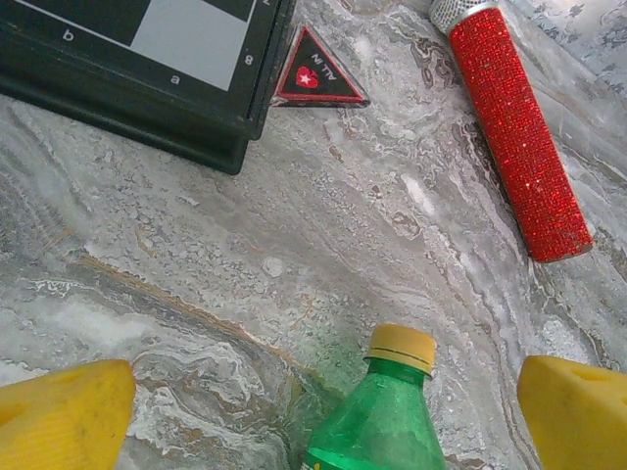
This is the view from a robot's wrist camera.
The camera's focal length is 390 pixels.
Q1. Could you check which is nearer to the camera, the yellow cap at <400, 348> or the small triangular card at <314, 76>?
A1. yellow cap

Q2. Point <134, 420>: less than 12 centimeters from camera?
A2. No

Q3. which one is more distant point <42, 89> or point <448, 419>
A3. point <448, 419>

